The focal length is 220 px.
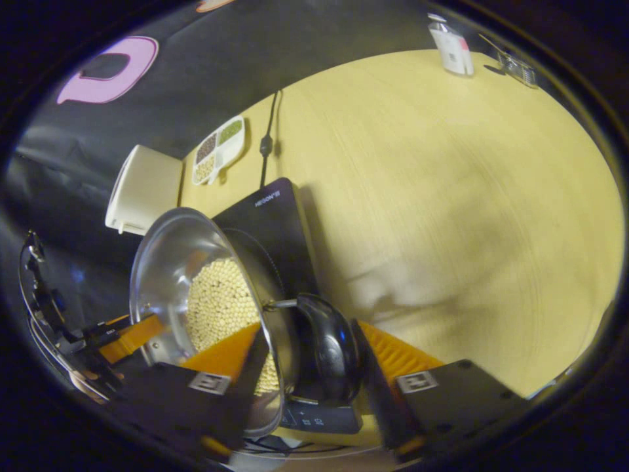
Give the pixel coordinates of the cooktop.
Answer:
(272, 217)

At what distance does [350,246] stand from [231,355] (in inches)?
7.35

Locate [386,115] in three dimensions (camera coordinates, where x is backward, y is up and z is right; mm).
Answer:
(-275, 225, 117)

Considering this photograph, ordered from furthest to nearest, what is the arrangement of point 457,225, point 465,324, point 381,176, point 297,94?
point 297,94 → point 381,176 → point 457,225 → point 465,324

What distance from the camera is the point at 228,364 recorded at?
7.9 cm

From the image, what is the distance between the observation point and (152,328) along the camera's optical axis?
207 mm

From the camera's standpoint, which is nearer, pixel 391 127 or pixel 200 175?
pixel 391 127

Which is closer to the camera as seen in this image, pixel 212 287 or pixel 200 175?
pixel 212 287

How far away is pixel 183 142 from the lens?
0.511 m

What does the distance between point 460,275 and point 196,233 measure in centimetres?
28.7

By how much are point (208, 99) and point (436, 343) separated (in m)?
0.745

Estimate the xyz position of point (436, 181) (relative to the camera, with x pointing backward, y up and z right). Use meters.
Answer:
(-0.217, 0.075, 0.148)

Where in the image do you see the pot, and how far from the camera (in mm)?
(173,255), 224 mm

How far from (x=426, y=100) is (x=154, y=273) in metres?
0.522

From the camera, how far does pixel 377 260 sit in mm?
224

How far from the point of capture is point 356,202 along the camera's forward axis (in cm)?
25.8

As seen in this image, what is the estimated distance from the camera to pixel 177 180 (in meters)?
0.467

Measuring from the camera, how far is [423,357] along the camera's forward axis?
8.0 cm

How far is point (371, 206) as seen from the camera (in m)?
0.247
